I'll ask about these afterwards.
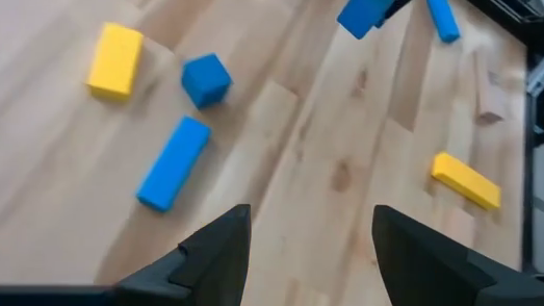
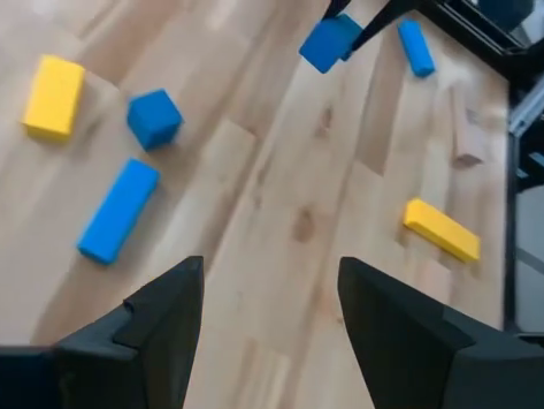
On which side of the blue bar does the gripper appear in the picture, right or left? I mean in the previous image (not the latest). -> right
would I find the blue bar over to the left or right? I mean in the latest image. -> left
